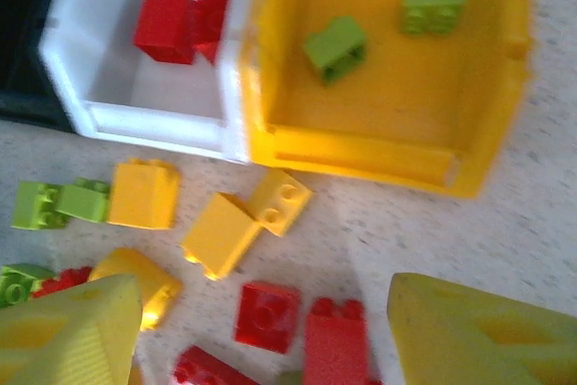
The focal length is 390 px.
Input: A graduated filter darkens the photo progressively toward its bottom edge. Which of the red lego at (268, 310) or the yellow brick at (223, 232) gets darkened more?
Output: The red lego
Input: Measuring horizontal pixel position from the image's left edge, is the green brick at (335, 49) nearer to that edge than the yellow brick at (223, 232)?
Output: No
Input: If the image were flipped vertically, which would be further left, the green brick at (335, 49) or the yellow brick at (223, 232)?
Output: The yellow brick
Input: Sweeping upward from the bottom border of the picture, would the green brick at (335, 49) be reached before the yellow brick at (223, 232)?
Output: No
